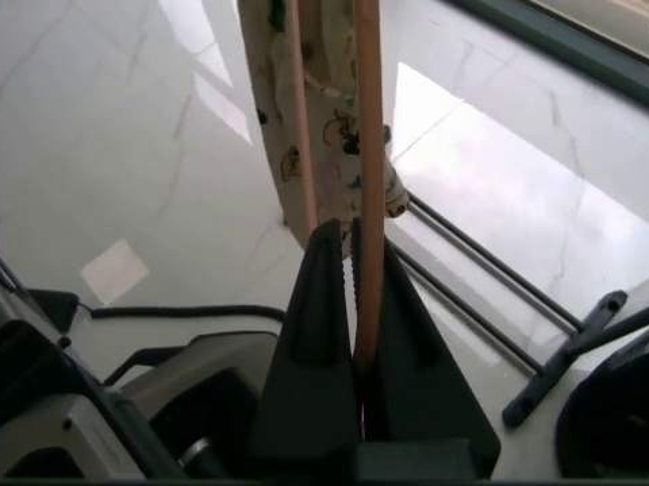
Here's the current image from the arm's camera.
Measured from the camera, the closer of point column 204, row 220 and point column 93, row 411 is point column 93, row 411.
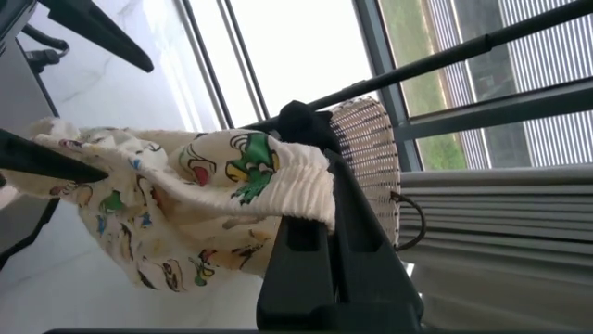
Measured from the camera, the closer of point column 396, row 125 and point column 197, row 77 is point column 197, row 77.
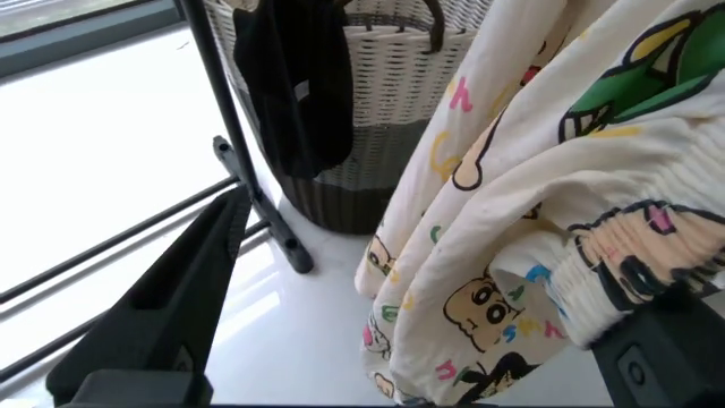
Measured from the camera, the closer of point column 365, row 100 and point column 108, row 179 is point column 365, row 100.
